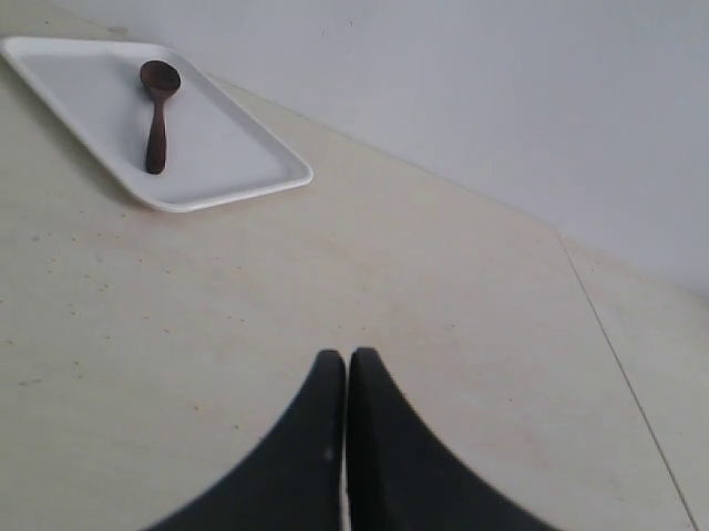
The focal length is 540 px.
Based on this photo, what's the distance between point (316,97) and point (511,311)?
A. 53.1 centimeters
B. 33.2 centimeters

B

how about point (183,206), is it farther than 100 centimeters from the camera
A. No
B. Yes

A

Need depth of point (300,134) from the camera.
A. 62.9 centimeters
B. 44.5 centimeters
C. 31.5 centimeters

A

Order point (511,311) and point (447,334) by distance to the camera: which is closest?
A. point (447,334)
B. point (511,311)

A

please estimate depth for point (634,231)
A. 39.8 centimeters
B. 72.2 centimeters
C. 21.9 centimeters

B

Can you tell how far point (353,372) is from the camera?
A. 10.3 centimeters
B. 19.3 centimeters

A

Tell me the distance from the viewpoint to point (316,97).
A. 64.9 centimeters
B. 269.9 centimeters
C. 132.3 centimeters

A

